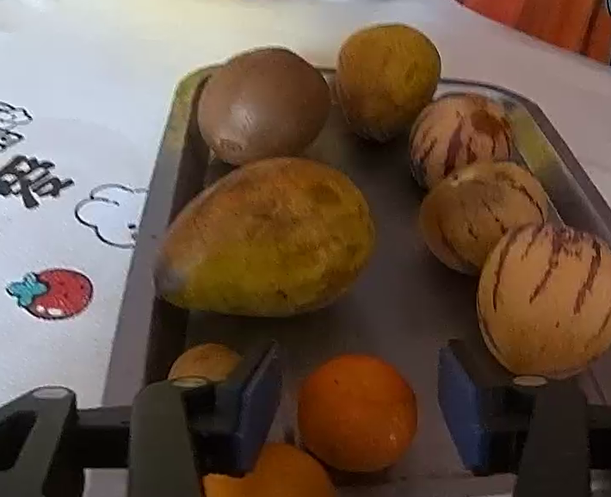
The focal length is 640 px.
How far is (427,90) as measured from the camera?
308 millimetres

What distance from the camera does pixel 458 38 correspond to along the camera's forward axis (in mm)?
482

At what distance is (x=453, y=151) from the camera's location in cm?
27.3

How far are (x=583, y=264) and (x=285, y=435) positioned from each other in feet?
0.345

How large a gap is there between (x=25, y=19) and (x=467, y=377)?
0.405 m

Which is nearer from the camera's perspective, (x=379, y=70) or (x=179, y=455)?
(x=179, y=455)

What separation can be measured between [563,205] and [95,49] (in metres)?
0.291

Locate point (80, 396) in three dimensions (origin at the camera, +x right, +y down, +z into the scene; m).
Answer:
(-0.068, 0.045, 0.182)

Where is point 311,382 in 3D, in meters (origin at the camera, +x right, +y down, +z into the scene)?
(0.001, 0.037, 0.172)

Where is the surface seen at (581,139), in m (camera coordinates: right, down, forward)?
(0.176, -0.068, 0.377)

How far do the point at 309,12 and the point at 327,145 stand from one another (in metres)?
0.207

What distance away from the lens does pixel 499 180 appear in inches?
8.96

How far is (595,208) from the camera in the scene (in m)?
0.271

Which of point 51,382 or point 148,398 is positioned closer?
point 148,398

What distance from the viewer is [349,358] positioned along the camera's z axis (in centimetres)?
17.6

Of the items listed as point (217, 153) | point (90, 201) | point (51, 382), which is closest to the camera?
point (51, 382)

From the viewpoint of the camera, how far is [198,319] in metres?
0.214

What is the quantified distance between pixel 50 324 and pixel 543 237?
16.4 centimetres

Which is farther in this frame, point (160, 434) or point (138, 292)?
point (138, 292)

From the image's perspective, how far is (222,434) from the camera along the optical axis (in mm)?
99

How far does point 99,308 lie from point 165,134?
0.102m

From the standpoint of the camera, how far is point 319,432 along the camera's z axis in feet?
0.546

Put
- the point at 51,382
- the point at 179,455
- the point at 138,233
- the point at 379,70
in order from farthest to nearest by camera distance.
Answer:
the point at 379,70 > the point at 138,233 > the point at 51,382 > the point at 179,455
